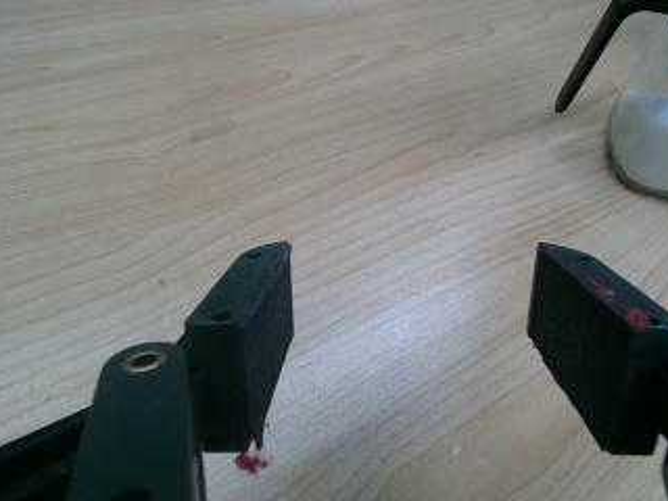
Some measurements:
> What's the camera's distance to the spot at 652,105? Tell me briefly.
Somewhere near 18.7 centimeters.
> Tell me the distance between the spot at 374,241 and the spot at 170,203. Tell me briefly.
Roughly 8.5 centimeters.
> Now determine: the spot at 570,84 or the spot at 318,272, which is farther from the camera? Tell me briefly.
The spot at 570,84 is further away.
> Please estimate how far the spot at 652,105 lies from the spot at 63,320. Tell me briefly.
Straight line: 24.4 centimeters.
